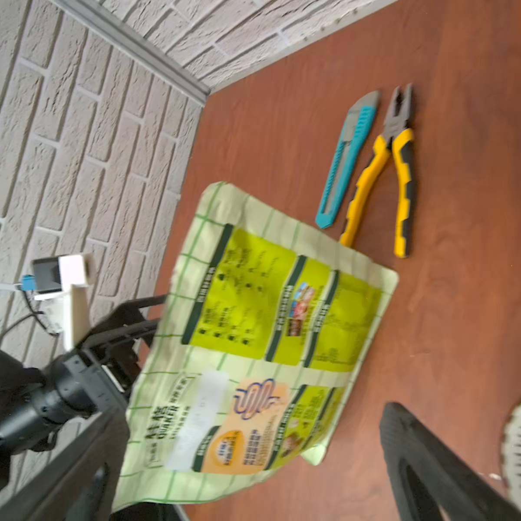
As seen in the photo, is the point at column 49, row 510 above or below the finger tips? below
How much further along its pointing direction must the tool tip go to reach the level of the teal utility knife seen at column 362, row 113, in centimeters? 33.3 cm
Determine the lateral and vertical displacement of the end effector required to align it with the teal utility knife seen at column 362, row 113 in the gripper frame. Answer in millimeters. right: 127 mm, then up: 74 mm
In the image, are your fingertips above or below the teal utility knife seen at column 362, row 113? below
